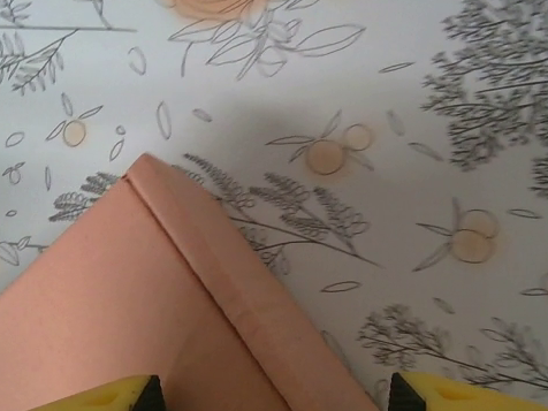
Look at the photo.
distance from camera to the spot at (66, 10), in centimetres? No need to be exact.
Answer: approx. 17cm
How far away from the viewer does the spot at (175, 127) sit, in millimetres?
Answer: approx. 149mm
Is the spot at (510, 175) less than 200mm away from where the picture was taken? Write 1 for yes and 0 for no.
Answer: 1
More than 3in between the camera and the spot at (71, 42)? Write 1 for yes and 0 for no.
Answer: 1
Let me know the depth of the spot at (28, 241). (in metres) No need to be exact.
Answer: approx. 0.16m
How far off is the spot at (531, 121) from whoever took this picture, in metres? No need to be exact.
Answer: approx. 0.12m
